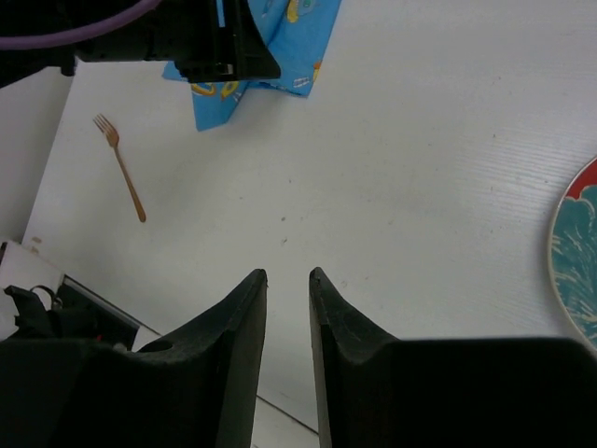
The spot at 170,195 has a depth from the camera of 53.7 cm.
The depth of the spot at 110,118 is 62.2 cm.
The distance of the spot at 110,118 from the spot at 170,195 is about 21.1 cm.
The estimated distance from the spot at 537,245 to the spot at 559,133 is 10.5 cm.
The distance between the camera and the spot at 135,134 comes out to 58.7 cm.
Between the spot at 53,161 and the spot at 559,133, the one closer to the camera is the spot at 559,133.
